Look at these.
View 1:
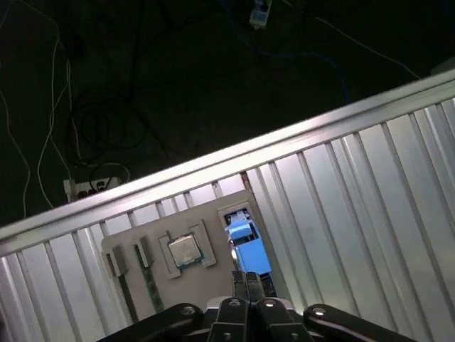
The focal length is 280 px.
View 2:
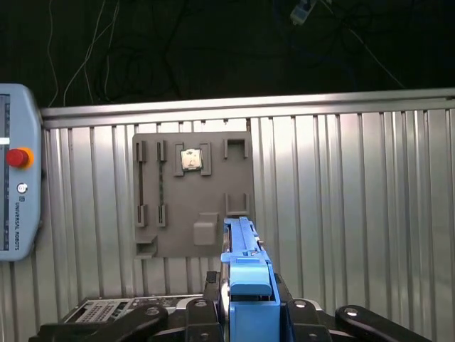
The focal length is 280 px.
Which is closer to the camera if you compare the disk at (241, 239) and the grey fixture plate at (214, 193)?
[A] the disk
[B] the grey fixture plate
[A]
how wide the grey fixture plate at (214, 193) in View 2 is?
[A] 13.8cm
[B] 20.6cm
[B]
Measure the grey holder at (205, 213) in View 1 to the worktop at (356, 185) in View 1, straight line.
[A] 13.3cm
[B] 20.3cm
[B]
